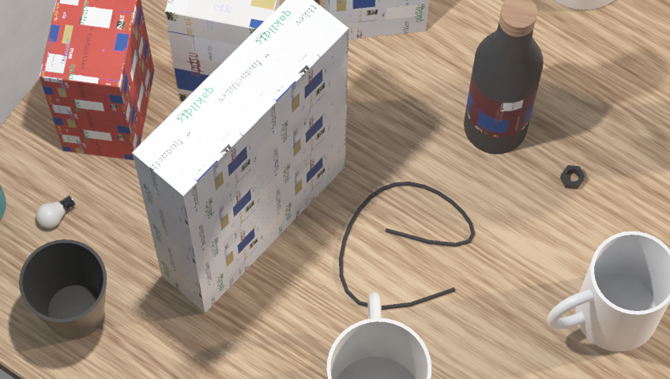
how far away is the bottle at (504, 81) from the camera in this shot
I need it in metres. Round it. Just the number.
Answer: 1.6
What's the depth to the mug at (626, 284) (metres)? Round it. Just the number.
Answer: 1.7
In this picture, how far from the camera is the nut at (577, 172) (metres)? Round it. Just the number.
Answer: 1.8
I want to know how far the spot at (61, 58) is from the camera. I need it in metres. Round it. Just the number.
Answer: 1.6
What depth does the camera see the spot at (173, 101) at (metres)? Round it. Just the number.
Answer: 1.8
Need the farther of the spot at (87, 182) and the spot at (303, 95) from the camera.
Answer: spot at (87, 182)
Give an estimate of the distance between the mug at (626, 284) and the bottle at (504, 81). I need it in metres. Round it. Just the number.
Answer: 0.2
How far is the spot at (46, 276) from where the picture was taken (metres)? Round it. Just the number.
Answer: 1.7
